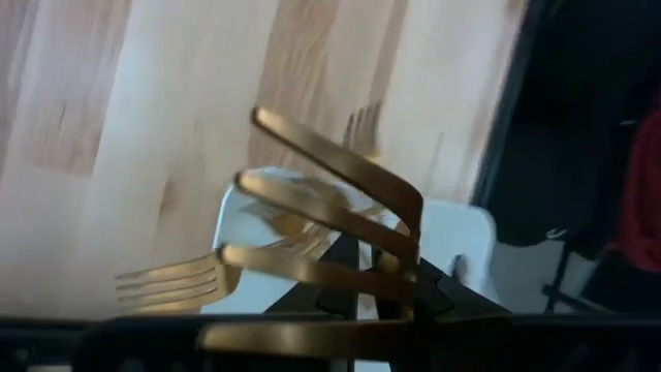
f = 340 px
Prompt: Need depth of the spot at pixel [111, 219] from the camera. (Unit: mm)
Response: approx. 226 millimetres

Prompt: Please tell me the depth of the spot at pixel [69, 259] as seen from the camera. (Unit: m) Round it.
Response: approx. 0.22 metres

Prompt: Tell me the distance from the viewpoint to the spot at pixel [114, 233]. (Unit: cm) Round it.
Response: approx. 23 centimetres

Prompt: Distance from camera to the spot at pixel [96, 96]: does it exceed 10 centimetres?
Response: yes

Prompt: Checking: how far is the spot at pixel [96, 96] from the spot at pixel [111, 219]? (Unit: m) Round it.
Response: approx. 0.08 metres

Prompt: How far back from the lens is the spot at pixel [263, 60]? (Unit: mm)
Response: approx. 250 millimetres

